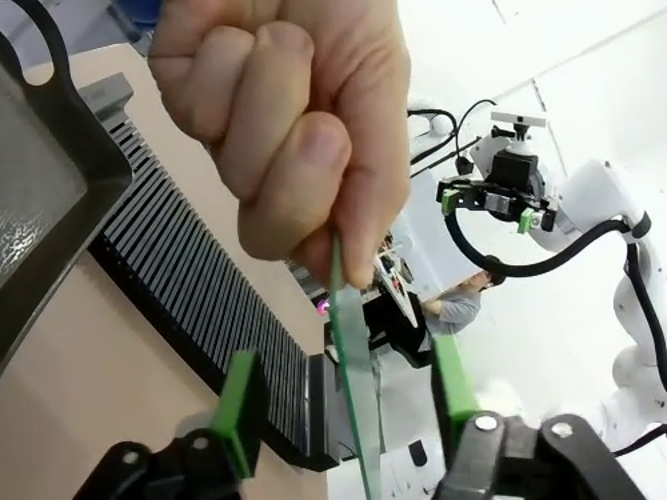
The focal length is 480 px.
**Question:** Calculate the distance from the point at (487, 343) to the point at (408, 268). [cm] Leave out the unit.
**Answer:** 156.8

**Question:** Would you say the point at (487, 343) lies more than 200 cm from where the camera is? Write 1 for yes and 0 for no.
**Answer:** 1

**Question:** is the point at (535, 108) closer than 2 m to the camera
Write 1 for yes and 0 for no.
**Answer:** 0

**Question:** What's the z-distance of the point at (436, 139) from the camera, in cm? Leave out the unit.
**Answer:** 247.2

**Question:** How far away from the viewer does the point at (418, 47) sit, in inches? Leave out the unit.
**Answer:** 149.6

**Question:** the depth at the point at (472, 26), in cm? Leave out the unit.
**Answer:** 369.9

